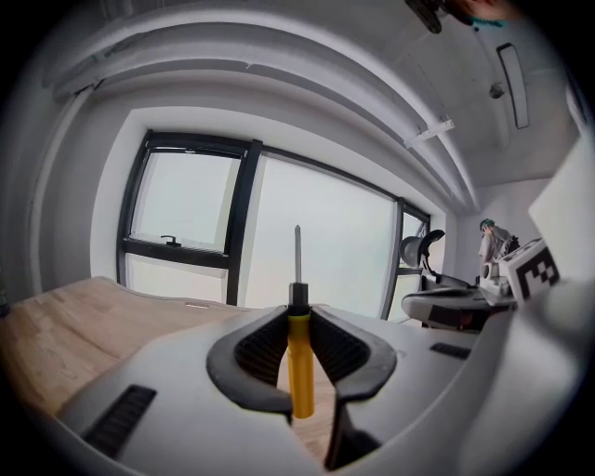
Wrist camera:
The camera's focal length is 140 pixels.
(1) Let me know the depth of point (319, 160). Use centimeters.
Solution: 109.5 centimeters
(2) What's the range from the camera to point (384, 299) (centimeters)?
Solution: 140.3 centimeters
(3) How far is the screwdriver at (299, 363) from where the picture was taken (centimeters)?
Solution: 8.6 centimeters
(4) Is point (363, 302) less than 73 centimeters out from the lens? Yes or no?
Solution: no
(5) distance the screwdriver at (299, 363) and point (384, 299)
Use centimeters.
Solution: 178.3 centimeters
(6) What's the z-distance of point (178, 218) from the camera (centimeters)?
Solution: 83.5 centimeters
